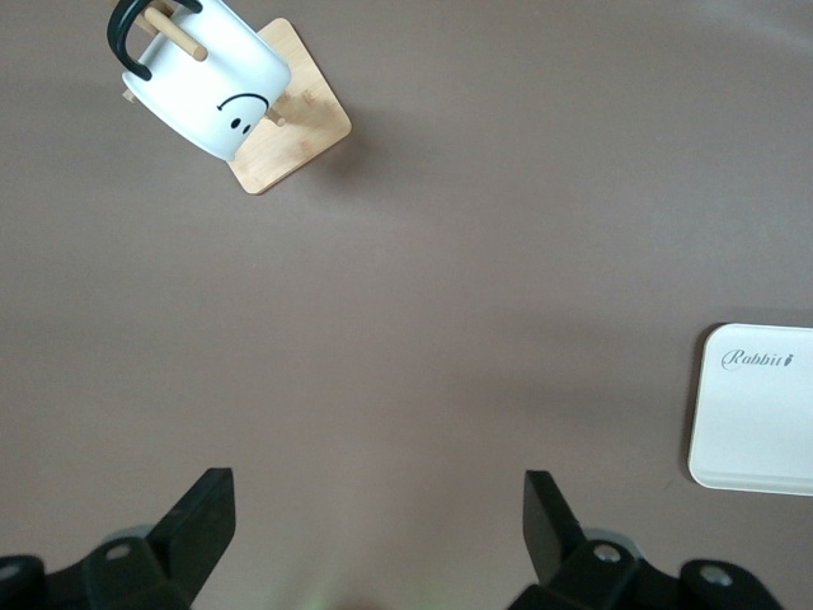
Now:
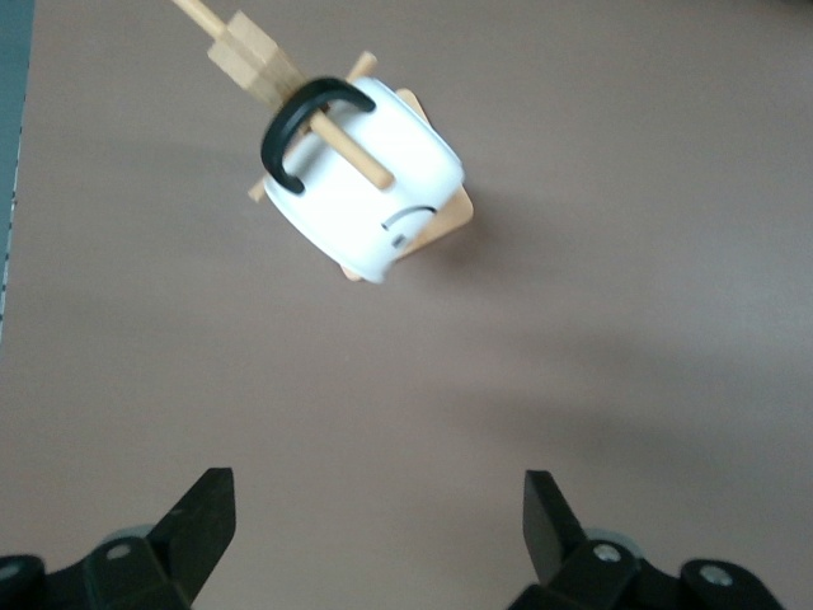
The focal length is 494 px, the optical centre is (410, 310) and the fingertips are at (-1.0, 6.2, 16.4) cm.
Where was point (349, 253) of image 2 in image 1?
[200, 130]
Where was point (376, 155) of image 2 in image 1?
[195, 36]
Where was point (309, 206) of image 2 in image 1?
[160, 90]
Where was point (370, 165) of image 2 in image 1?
[187, 41]
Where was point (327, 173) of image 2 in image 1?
[170, 62]
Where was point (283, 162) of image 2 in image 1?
[129, 51]
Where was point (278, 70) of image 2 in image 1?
out of view
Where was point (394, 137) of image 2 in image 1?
[216, 31]
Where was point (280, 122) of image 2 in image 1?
[118, 14]
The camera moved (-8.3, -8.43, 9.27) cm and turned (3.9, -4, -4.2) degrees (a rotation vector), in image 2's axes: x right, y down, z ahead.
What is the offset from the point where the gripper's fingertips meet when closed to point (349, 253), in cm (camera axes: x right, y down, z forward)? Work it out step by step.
In image 1: (200, 130)
Lens distortion: small
Without the rotation = (200, 130) rotated by (-3.9, 4, 4.2) degrees = (256, 158)
Shift in y = 158 - 253 = -95 px
Pixels from centre = 158 - 310 = -152 px
Depth = (focal length * move down - pixels from centre * move ahead) / shift = (494 * (-8.43) - (-152) * 9.27) / (-95) = (-4164.42 - (-1409.04)) / (-95) = -2755.38 / (-95) = 29.0 cm
Right of the camera = (x - centre x) * depth / focal length = (349 - 410) * 29.0 / 494 = -3.6 cm
Down from the camera = (y - centre y) * depth / focal length = (253 - 310) * 29.0 / 494 = -3.3 cm
From the fingertips = (right, down, depth) - fingertips = (-3.6, -3.3, 29.0) - (-1.0, 6.2, 16.4) = (-2.6, -9.5, 12.6) cm
Would closing now pinch that exact spot? no
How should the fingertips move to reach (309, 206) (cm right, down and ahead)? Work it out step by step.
In image 1: (160, 90)
Lens distortion: small
Without the rotation = (160, 90) rotated by (-3.9, 4, 4.2) degrees = (222, 120)
Shift in x = 222 - 309 = -87 px
Pixels from centre = 222 - 410 = -188 px
Depth = (focal length * move right - pixels from centre * move ahead) / shift = (494 * (-8.3) - (-188) * 9.27) / (-87) = (-4100.2 - (-1742.76)) / (-87) = -2357.44 / (-87) = 27.1 cm
Right of the camera = (x - centre x) * depth / focal length = (309 - 410) * 27.1 / 494 = -5.5 cm
Down from the camera = (y - centre y) * depth / focal length = (206 - 310) * 27.1 / 494 = -5.7 cm
From the fingertips = (right, down, depth) - fingertips = (-5.5, -5.7, 27.1) - (-1.0, 6.2, 16.4) = (-4.5, -11.9, 10.7) cm
Would closing now pinch that exact spot? no
